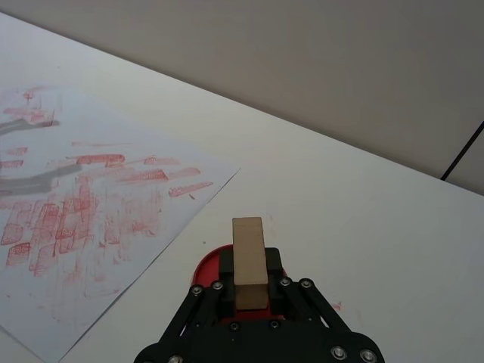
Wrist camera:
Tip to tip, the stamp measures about 4.9 centimetres.
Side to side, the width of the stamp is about 1.7 centimetres.
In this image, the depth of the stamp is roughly 15.5 centimetres.
